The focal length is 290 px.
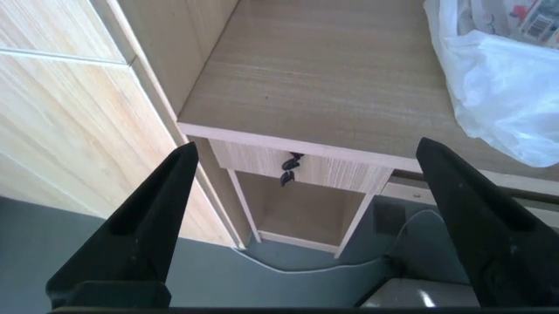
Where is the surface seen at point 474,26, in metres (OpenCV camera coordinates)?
(0.346, -0.241, 0.504)

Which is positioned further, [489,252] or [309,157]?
[309,157]

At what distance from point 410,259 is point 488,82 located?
2.709ft

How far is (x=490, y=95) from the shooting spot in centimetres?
34.5

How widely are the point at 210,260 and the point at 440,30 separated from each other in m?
0.974

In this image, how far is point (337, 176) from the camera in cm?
48.8

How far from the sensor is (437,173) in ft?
0.383

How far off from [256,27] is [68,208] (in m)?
1.071

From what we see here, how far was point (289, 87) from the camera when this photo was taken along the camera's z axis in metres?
0.446

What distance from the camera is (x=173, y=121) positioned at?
0.422 metres

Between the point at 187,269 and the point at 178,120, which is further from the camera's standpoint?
the point at 187,269

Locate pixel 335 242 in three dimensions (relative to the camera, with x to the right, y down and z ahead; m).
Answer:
(0.182, 0.259, 0.923)

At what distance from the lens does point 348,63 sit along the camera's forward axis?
18.68 inches

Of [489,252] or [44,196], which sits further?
[44,196]

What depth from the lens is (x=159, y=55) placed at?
353 millimetres

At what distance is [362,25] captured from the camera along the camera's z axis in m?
0.531

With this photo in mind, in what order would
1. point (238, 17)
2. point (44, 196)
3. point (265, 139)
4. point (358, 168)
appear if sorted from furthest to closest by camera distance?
point (44, 196) > point (238, 17) > point (358, 168) > point (265, 139)

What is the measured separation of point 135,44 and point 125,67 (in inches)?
1.15

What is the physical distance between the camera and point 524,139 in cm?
32.7

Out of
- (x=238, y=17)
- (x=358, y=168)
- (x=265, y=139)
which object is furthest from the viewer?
(x=238, y=17)

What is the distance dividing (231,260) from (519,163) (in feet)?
2.970

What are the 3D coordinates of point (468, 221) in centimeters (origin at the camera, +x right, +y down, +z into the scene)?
(6.4, 2.0, 9.7)

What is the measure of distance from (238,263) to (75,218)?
707 millimetres
